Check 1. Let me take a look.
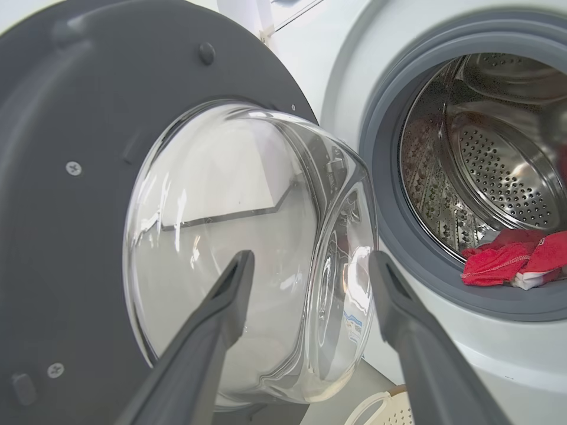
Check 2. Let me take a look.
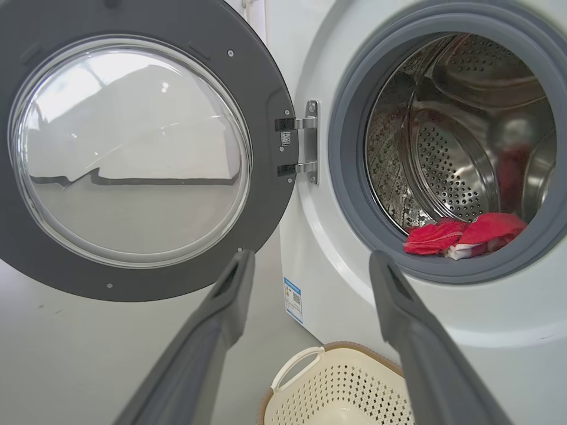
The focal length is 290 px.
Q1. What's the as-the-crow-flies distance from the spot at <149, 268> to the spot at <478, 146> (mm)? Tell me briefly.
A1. ~713 mm

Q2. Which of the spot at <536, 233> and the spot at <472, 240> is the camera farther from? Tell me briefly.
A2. The spot at <472, 240>.

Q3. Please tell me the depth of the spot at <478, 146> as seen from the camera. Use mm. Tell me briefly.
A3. 627 mm.

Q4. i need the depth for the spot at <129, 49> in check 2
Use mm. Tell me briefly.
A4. It's 346 mm away.

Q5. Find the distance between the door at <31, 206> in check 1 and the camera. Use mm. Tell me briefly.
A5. Somewhere near 142 mm.

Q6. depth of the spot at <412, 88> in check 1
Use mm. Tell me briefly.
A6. It's roughly 376 mm from the lens.

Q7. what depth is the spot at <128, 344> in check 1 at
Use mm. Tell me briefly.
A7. The depth is 176 mm.

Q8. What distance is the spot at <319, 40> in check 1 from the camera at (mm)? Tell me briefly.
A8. Its depth is about 387 mm.

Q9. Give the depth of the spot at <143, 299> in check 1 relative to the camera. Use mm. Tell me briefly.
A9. It's about 178 mm away.

